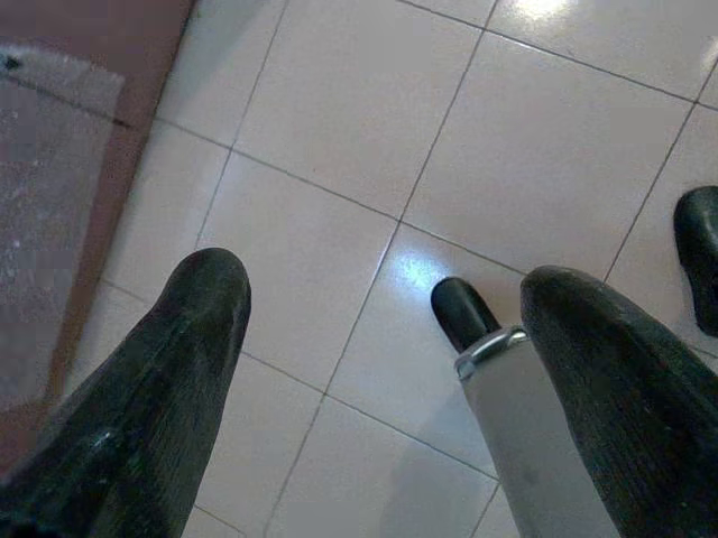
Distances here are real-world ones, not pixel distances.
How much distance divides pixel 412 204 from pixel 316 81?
23.1 centimetres

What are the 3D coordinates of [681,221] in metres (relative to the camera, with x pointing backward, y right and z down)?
(-0.576, 0.406, -0.061)

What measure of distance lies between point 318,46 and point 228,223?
0.300 m

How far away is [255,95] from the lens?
0.686 m

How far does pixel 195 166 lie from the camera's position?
71.8 centimetres

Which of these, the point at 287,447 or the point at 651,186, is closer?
the point at 651,186

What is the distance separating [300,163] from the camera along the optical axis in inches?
26.88

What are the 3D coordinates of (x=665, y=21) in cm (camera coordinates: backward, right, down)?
(-56.1, 37.5, -30.8)

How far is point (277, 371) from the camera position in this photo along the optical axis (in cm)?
72.3

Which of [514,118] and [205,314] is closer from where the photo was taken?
[205,314]

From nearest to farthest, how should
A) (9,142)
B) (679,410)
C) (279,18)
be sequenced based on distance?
(679,410)
(9,142)
(279,18)

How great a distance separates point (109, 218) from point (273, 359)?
33.4 centimetres

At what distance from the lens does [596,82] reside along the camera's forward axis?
0.585 metres

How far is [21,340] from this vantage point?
2.037 feet

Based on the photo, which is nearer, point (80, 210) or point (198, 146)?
point (80, 210)

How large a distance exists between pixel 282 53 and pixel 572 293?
0.688 metres

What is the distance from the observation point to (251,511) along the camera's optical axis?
2.484 ft

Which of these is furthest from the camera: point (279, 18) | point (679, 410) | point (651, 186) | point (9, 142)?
point (279, 18)

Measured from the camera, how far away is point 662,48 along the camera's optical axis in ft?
1.853

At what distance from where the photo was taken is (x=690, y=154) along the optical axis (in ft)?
1.875

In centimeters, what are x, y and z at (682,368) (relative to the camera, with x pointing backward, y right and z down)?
(-6.4, 4.6, 1.4)

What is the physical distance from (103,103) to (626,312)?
0.674 metres

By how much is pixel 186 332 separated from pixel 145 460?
20mm
